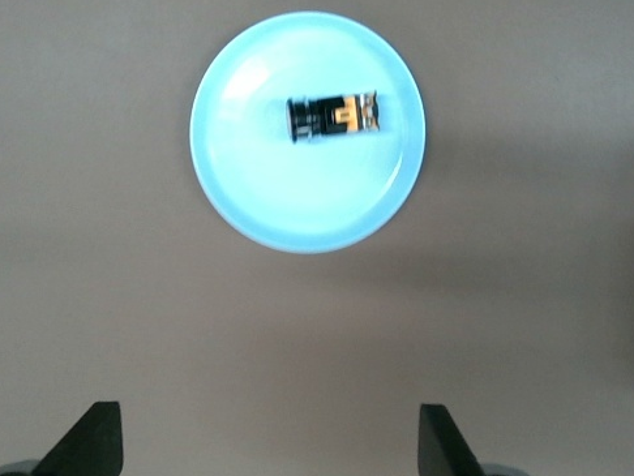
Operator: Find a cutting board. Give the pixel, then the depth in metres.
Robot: This photo doesn't show any cutting board.
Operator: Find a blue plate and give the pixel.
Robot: (298, 202)
